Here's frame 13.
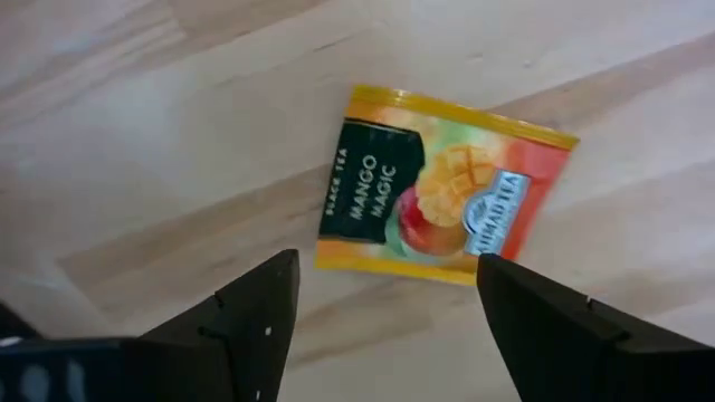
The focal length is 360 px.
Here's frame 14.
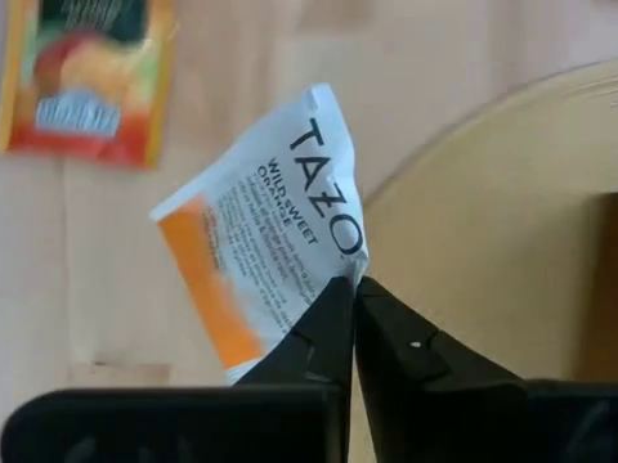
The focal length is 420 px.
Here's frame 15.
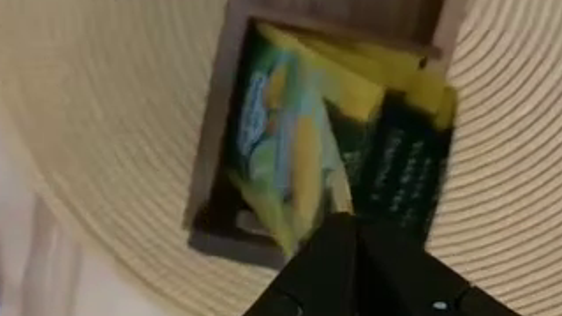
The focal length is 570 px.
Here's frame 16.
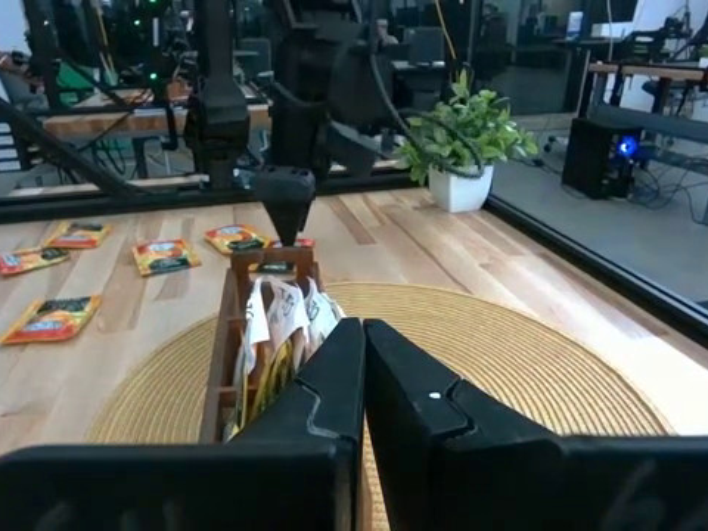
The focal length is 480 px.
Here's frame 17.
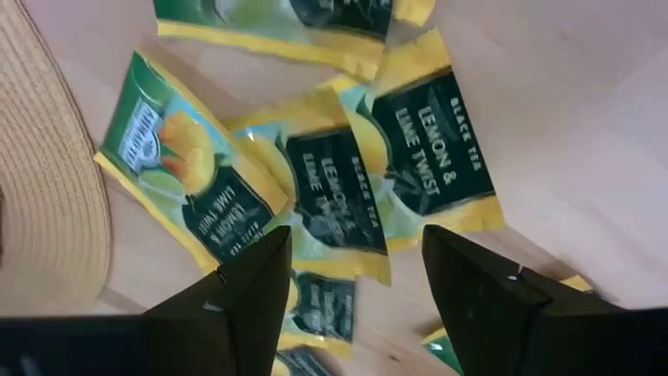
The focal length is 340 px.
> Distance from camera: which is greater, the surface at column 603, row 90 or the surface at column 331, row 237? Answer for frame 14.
surface at column 603, row 90
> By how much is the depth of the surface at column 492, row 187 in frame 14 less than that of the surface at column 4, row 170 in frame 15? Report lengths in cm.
8.9
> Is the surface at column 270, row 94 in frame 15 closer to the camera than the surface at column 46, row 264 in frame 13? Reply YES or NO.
NO.
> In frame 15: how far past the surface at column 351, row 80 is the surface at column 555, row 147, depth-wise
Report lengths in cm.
8.2
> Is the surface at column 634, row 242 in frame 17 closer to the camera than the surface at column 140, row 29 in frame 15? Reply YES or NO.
YES.
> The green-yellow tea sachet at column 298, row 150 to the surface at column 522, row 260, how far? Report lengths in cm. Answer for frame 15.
14.4
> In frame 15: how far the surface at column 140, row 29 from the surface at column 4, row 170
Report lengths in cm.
8.9
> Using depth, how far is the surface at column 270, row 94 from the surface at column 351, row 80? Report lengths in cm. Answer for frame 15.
3.7
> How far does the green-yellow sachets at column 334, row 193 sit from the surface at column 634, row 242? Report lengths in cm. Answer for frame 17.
10.9
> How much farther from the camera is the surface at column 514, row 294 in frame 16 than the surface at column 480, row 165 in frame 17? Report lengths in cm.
35.9
